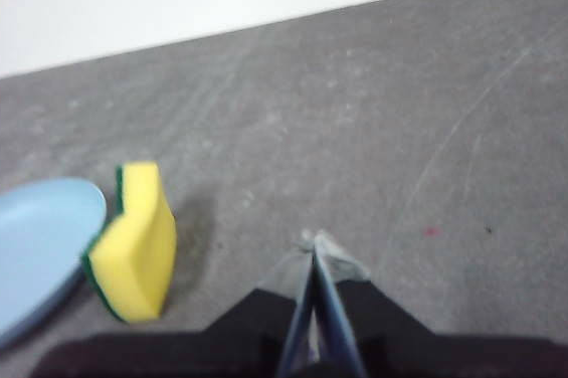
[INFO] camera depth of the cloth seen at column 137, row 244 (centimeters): 29
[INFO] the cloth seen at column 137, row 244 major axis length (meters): 0.11
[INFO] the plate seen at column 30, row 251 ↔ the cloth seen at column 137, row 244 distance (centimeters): 17
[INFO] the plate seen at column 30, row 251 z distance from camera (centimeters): 39
